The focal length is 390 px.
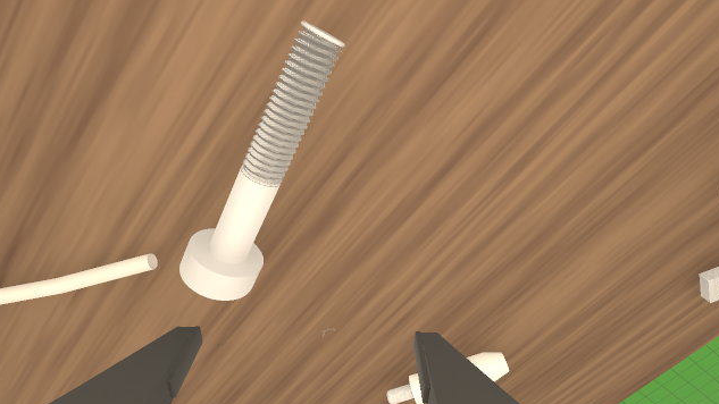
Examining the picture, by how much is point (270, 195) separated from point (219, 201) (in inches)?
1.01

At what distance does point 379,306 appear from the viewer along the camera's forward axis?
14.6 centimetres

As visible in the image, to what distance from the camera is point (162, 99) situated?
0.109 metres

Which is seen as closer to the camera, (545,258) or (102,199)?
(102,199)

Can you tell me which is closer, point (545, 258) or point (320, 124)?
point (320, 124)

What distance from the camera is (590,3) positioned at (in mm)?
105

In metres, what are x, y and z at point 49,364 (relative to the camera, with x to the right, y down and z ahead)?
(-0.119, 0.062, 0.148)

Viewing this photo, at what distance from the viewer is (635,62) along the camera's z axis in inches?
4.43

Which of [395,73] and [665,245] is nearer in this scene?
[395,73]

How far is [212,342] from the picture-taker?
0.487 feet

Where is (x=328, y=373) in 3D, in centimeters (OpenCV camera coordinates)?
(-1.3, 7.1, 15.9)

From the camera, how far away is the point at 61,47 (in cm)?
10.2

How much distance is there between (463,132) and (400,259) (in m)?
0.049

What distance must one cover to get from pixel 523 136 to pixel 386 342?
9.2cm

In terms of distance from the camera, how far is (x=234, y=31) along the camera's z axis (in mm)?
103

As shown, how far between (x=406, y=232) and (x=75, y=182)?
10.5 centimetres

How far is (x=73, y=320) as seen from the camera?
5.51 inches

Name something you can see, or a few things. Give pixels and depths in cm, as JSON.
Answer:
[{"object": "bolt", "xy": [260, 175], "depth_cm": 10.2}]
